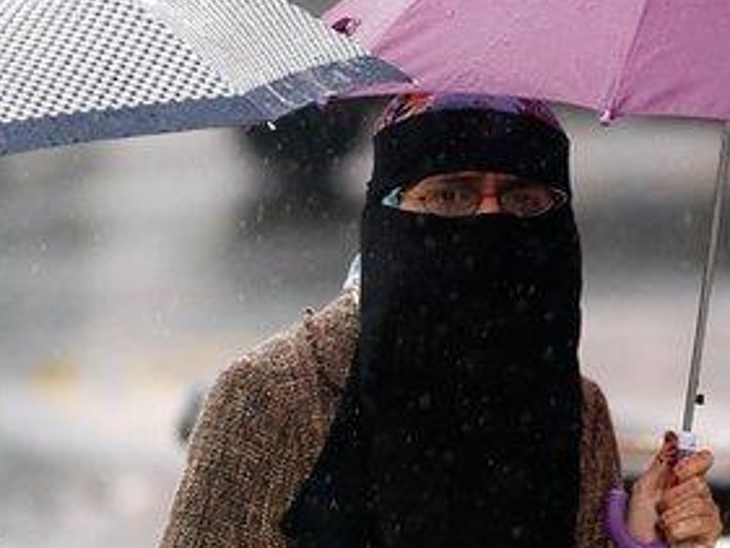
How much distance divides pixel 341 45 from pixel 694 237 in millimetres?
27015

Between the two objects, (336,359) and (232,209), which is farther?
(232,209)

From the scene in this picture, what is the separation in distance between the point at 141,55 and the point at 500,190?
1.30 m

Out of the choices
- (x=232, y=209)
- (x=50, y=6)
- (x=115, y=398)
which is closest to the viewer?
(x=50, y=6)

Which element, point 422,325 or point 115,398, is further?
point 115,398

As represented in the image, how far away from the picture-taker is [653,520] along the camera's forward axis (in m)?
7.88

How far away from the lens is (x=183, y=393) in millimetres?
25084

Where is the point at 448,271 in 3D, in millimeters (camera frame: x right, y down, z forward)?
(99, -3, 7910)

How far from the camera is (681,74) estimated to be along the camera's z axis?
7.37 meters

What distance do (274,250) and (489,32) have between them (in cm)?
2492

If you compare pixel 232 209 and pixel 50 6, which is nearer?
pixel 50 6

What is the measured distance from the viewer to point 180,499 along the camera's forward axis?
308 inches

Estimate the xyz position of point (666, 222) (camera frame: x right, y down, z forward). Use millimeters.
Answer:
(1599, -276, 35116)

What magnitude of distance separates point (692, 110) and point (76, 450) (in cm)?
1597

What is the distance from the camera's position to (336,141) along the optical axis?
35.6 meters

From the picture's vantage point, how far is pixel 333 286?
29.6 m

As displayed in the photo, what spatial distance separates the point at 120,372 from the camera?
1028 inches

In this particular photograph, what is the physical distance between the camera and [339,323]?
8024 mm

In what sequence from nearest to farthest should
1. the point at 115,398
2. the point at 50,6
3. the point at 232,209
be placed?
the point at 50,6, the point at 115,398, the point at 232,209

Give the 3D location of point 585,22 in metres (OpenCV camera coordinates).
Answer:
(0.25, -0.29, 7.55)

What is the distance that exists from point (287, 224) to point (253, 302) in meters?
4.76

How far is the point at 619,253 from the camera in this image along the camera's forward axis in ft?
109

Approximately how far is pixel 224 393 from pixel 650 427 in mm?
15931
